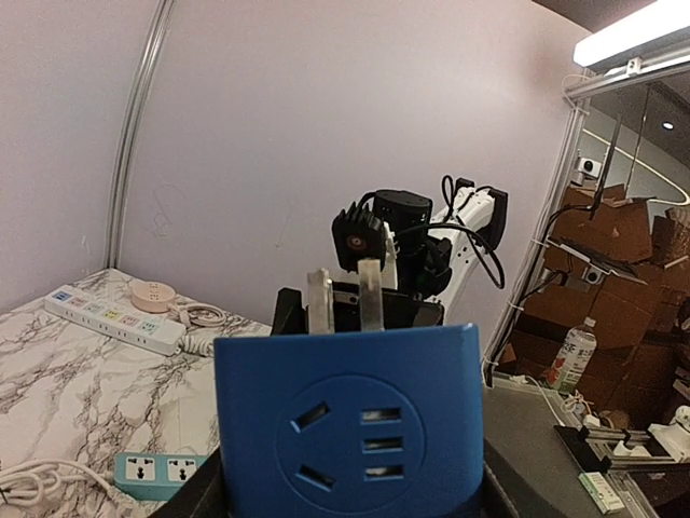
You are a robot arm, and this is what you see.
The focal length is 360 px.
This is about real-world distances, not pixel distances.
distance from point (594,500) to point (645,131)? Close to 333.2 centimetres.
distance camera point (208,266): 83.9 centimetres, roughly.
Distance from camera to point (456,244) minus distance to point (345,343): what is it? by 43.2 centimetres
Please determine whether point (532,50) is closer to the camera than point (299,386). No.
